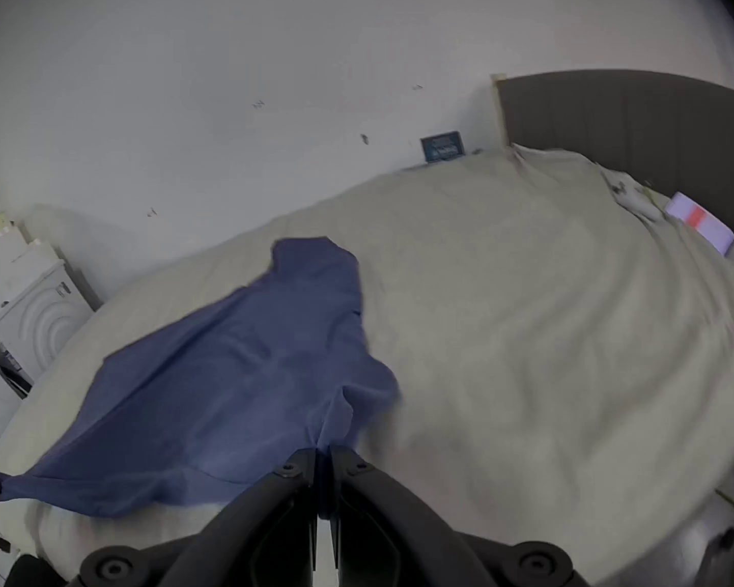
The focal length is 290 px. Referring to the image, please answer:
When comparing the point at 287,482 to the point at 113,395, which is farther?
the point at 113,395

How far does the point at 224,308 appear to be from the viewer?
45.8cm

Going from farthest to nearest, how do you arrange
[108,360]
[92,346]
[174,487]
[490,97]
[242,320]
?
1. [490,97]
2. [92,346]
3. [108,360]
4. [242,320]
5. [174,487]

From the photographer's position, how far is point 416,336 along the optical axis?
331mm

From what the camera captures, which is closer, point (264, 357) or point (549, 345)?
point (549, 345)

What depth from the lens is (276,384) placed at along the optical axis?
29.6cm

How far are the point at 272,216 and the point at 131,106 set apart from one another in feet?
2.801

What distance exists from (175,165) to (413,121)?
3.294 ft

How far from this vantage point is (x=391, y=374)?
0.948ft

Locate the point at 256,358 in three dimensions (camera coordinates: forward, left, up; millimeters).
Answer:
(339, 138, -81)

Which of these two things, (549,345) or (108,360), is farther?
(108,360)

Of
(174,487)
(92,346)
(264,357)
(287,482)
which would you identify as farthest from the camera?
(92,346)

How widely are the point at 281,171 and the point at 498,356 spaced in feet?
3.598

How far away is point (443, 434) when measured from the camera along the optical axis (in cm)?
22.2

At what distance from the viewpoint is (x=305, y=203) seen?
117.0cm

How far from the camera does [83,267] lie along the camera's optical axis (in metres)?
1.063

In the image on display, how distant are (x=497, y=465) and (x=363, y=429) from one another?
12.3 cm

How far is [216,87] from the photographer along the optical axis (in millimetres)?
864

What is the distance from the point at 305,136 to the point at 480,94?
77.8 cm

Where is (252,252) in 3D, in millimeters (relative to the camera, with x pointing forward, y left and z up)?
(773, 319, 121)

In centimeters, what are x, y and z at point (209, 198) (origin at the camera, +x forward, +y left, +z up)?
(108.0, 65.7, 42.4)

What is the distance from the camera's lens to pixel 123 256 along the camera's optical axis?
3.616ft

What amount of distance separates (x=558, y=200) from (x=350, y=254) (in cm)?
44.9
